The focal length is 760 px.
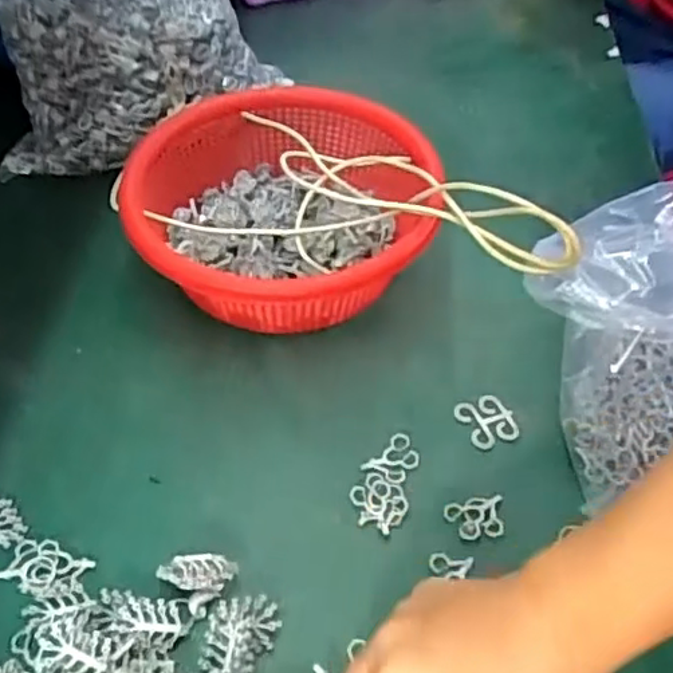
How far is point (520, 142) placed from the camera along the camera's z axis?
2.304 feet

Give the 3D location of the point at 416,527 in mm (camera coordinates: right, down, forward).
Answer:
(47, 113, 461)

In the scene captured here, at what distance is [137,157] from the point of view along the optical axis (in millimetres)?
529

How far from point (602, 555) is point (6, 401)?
389mm

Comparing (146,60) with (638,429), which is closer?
(638,429)

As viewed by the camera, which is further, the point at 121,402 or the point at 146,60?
the point at 146,60

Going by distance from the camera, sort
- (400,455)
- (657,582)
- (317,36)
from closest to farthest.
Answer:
(657,582) < (400,455) < (317,36)

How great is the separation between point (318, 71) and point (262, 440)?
422 millimetres

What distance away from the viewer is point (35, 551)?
1.454ft

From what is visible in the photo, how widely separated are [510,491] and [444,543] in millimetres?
54

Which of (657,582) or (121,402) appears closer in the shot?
(657,582)

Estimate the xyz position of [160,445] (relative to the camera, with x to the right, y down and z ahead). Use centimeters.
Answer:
(-11.5, 7.1, 49.7)

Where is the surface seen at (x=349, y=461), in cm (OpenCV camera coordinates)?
(0.8, 7.9, 48.9)

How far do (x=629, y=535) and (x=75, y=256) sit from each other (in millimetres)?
468

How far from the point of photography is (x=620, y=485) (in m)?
0.478

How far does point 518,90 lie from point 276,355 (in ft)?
1.277

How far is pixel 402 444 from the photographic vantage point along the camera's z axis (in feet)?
1.628

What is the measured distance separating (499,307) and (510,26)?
37.8 centimetres

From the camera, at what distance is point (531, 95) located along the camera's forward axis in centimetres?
72.6

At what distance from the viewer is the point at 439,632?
334 mm

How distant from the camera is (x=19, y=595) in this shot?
42.9cm

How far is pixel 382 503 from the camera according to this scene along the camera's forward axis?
0.468 m

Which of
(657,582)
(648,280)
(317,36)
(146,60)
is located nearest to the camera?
(657,582)
